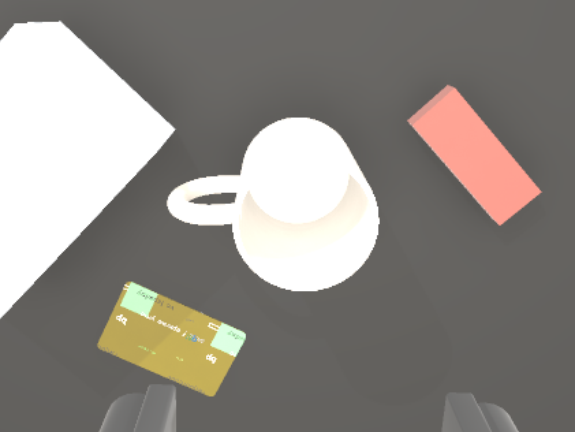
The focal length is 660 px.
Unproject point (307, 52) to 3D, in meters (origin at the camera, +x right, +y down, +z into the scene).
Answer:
(0.012, -0.094, 0.380)

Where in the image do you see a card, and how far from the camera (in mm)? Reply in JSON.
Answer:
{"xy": [171, 339], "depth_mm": 432}

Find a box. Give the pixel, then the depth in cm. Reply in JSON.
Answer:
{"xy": [15, 167], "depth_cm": 32.5}

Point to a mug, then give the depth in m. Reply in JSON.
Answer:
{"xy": [292, 207], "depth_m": 0.403}

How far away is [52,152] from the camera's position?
323mm

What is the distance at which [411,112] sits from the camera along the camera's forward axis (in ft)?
1.286

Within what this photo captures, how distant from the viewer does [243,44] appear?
0.378 m

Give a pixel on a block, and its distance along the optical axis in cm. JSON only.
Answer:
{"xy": [474, 155], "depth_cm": 38.4}

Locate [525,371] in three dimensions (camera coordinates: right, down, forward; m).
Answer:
(0.160, 0.104, 0.445)

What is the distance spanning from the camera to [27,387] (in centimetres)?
44.1

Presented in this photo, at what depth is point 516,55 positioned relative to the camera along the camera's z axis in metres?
0.384

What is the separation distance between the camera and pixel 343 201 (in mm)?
395

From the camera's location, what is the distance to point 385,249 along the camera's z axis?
417mm

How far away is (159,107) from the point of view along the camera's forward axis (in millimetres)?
388
